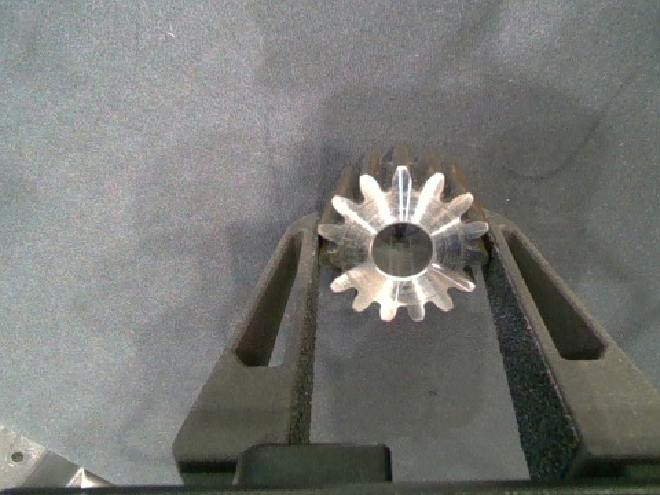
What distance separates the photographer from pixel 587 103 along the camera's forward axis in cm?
10.8

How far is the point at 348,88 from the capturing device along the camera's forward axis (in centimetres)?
11.5

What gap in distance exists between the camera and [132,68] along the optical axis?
121 millimetres

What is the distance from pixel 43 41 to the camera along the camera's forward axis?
0.398ft

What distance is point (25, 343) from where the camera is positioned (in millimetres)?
173

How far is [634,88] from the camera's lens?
0.105 meters

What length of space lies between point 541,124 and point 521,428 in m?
0.075

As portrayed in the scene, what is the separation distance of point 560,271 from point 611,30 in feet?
0.215

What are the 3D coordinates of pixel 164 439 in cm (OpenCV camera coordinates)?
(-6.8, 7.9, 18.8)

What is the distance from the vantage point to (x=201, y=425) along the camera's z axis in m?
0.068

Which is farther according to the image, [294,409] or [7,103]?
[7,103]

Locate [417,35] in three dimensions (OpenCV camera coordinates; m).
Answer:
(0.021, -0.052, 0.107)

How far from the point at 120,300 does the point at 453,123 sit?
4.84 inches

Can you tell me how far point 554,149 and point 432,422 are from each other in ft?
0.351

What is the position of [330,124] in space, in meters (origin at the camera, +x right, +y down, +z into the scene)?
(0.000, -0.033, 0.119)

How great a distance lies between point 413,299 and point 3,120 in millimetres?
126

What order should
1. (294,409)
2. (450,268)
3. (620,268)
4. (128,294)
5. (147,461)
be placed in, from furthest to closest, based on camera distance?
(147,461) > (128,294) > (620,268) > (450,268) > (294,409)

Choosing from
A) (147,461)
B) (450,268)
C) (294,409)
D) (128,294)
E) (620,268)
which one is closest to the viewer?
(294,409)

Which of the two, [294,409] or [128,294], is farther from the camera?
[128,294]

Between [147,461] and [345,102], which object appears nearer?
[345,102]

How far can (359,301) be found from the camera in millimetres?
113

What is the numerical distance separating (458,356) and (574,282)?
0.146 ft

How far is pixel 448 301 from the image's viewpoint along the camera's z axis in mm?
111
